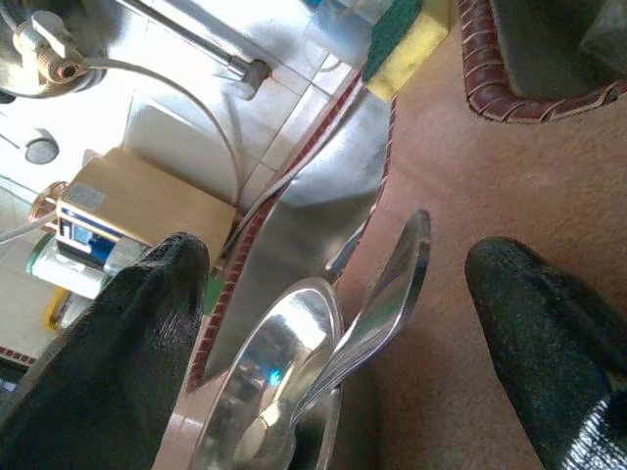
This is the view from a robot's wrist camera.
What distance is the spot at pixel x=133, y=410 from the camera at?
Options: 63 millimetres | 436 millimetres | 120 millimetres | 229 millimetres

63 millimetres

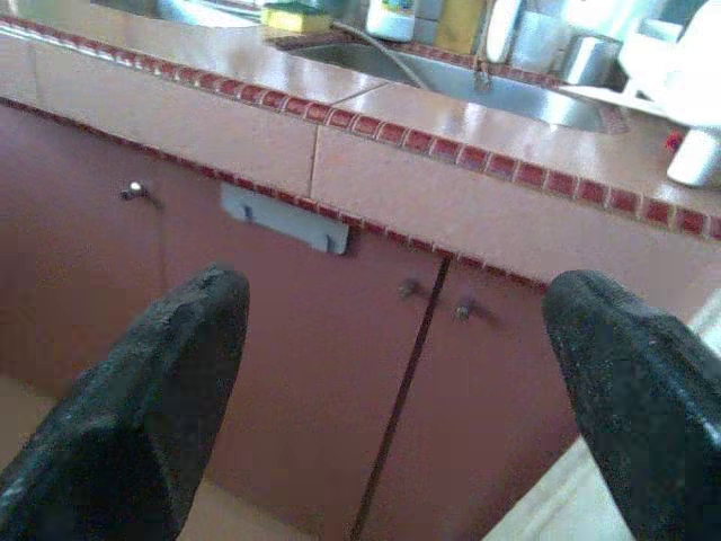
What distance is the spot at pixel x=212, y=189 from the camera at?
Options: 78 millimetres | 258 millimetres | 142 millimetres | 467 millimetres

467 millimetres

